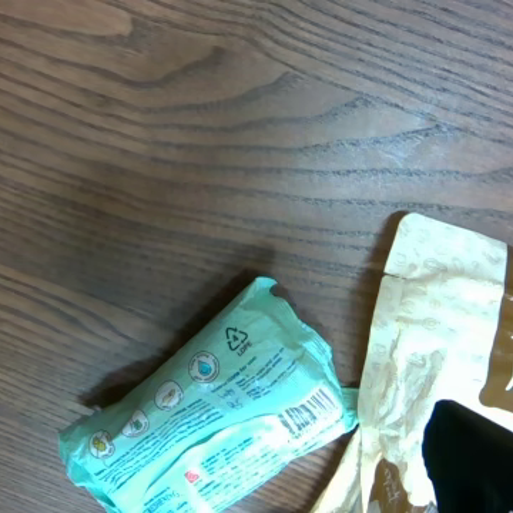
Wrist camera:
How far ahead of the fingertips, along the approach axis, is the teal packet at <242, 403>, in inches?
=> 3.0
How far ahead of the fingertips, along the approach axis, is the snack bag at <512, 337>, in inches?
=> 2.8
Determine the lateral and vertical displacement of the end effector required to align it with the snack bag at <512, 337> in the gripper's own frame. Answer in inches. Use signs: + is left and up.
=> -4.6, -1.2
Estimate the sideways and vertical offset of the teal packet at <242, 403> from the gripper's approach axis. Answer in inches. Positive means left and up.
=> -0.8, -2.6
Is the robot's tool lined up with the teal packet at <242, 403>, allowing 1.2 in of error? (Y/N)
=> N.
